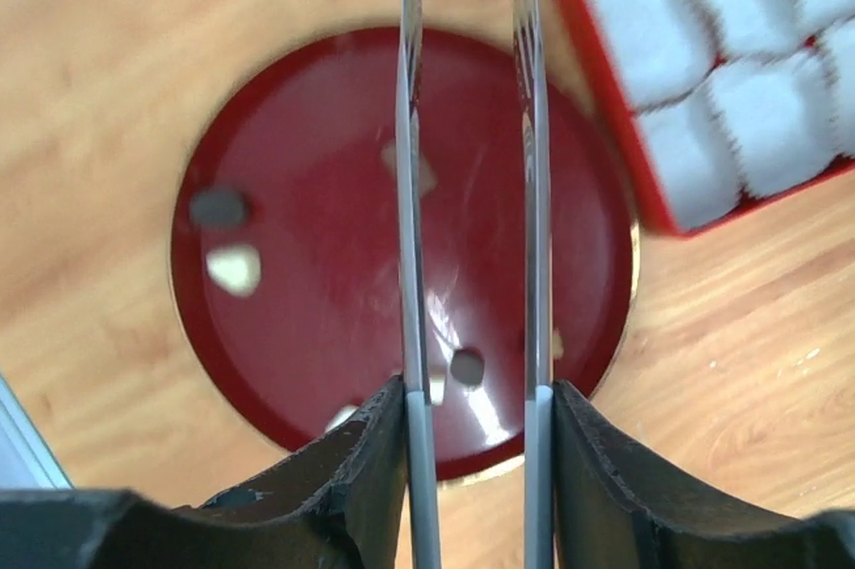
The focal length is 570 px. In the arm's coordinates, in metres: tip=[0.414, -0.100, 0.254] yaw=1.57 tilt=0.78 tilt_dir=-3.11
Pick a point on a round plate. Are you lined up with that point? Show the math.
Round plate: at (295, 334)
Going straight down, the gripper lands at: (490, 305)
Error right in the image ~ -0.135 m
Error up in the image ~ -0.023 m
Image right, in the arm's axes = (cos(yaw), sin(yaw)) = (cos(1.57), sin(1.57)) = (0.001, 1.000)
Image up, in the arm's axes = (-sin(yaw), cos(yaw)) = (-1.000, 0.001)
Move = error right * image right + error up * image up = -0.135 * (0.001, 1.000) + (-0.023) * (-1.000, 0.001) = (0.023, -0.135) m
Goal = tip + move = (0.414, -0.100) + (0.023, -0.135) = (0.437, -0.235) m
Length of the move = sqrt(0.023**2 + (-0.135)**2) = 0.137 m
Lined up (within 0.02 m)? 0.137 >= 0.02, so no
